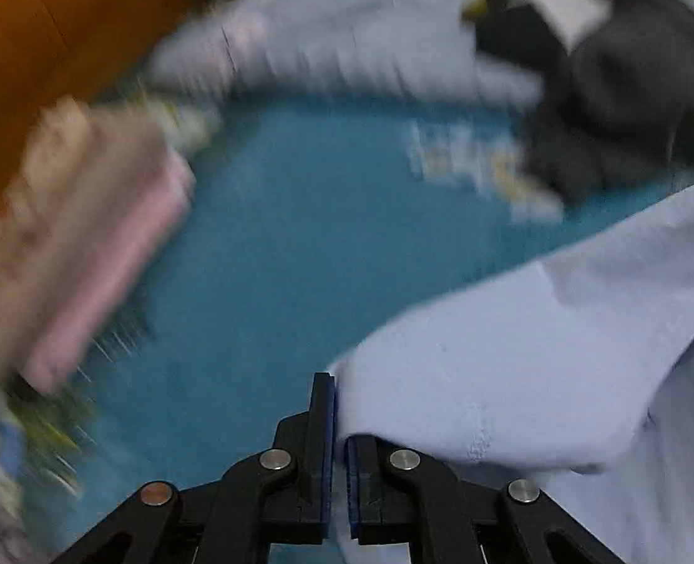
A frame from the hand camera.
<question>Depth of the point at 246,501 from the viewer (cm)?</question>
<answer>6.1 centimeters</answer>
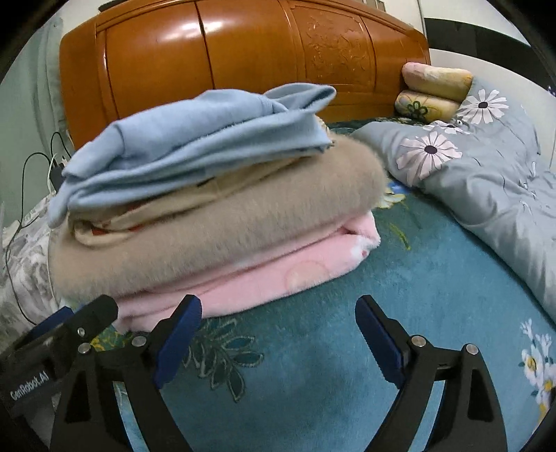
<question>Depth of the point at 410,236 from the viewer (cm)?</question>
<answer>23.1 centimeters</answer>
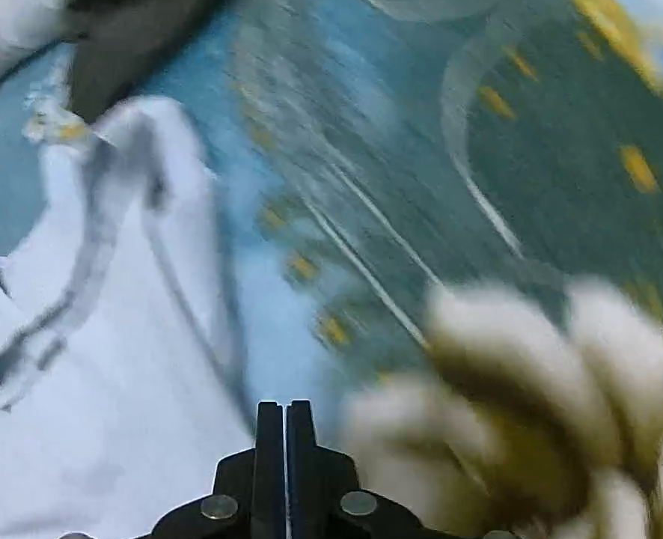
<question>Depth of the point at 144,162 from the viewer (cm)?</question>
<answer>22.5 centimeters</answer>
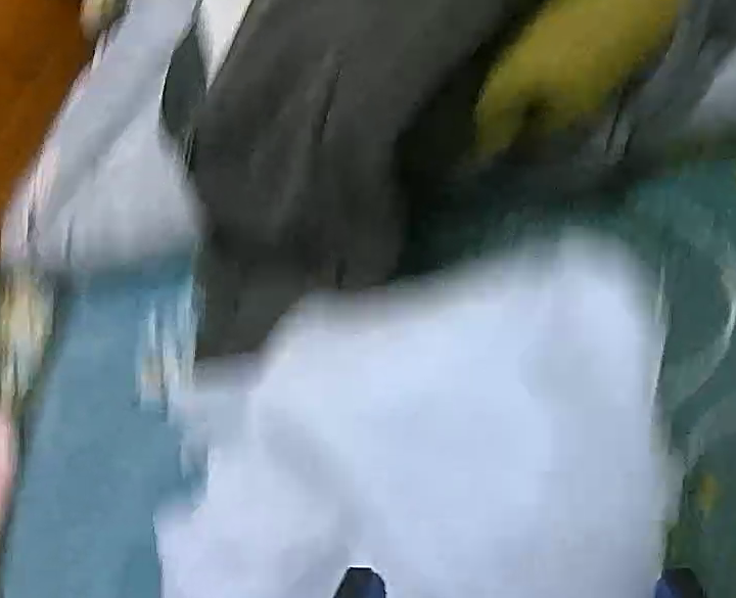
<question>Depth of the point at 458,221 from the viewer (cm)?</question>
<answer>30.9 centimeters</answer>
